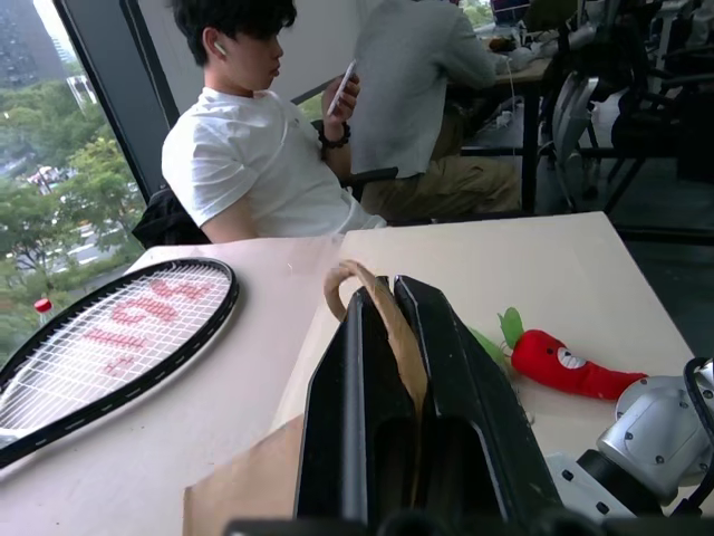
A string stretched from point column 318, row 242 to point column 243, row 163 would measure 33 cm.
Relative to the camera, point column 243, row 163 sits at a depth of 90 cm.
The distance between the lens and point column 97, row 351 is 52 cm.
Seen from the camera, of point column 283, row 345 and point column 278, row 403 the further one is point column 283, row 345.
